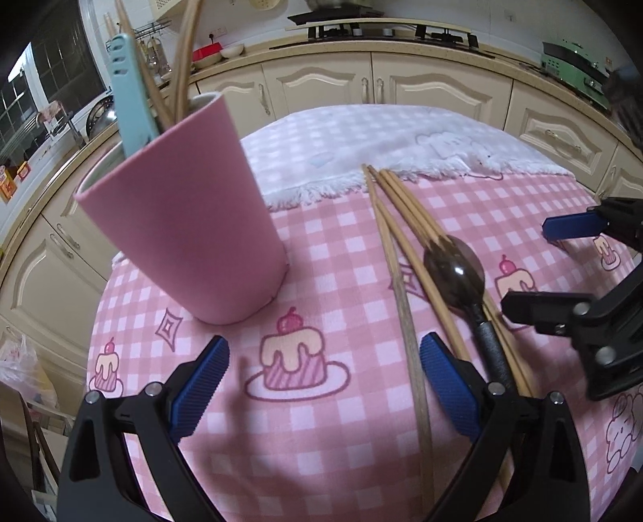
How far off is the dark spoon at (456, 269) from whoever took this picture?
12.2 cm.
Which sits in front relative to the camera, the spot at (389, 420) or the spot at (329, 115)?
The spot at (389, 420).
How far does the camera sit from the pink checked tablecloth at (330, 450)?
9.5 cm.
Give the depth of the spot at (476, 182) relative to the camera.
18.4 cm.
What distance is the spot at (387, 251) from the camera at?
15.4 cm.
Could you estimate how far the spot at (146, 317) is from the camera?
15.0 cm.
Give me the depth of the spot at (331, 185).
19.3 cm.
